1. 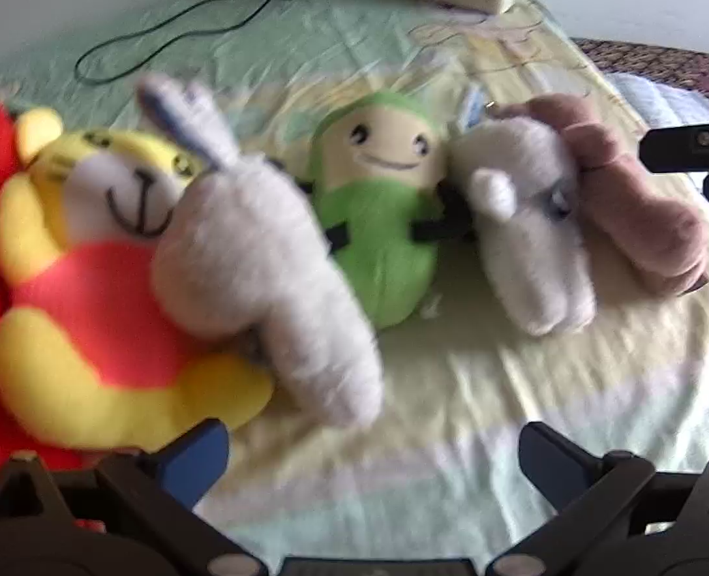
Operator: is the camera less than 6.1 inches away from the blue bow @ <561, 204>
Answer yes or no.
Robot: No.
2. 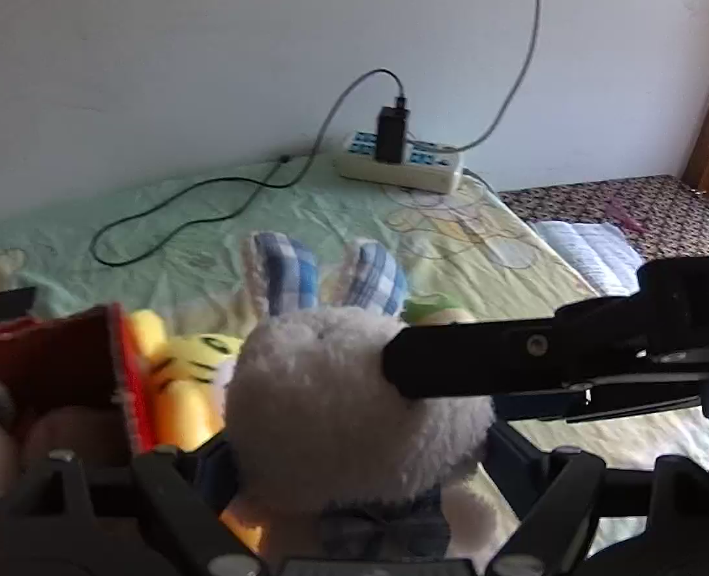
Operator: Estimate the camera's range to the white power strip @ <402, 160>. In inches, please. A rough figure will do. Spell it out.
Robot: Twenty-four inches.
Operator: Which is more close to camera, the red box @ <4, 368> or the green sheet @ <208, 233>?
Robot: The red box.
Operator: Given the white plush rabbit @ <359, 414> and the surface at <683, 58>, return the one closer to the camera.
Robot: The white plush rabbit @ <359, 414>.
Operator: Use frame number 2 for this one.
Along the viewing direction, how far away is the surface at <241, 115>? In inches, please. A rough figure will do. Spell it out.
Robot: Twenty-four inches.
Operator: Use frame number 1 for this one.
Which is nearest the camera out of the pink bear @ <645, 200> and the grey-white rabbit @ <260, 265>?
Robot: The grey-white rabbit.
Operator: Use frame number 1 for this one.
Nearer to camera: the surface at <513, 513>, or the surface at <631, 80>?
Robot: The surface at <513, 513>.
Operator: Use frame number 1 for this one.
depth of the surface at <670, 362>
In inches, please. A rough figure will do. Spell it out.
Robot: Nine inches.
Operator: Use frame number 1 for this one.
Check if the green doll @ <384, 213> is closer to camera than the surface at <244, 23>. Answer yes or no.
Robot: Yes.
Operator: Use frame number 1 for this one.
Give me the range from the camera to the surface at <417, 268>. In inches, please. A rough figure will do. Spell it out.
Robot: Nine inches.
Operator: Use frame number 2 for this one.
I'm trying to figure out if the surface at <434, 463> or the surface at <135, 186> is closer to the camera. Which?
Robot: The surface at <434, 463>.
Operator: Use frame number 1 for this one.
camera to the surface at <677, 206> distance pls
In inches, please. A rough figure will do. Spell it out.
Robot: Eight inches.
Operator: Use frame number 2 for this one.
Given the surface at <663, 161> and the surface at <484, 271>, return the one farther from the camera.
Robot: The surface at <663, 161>.
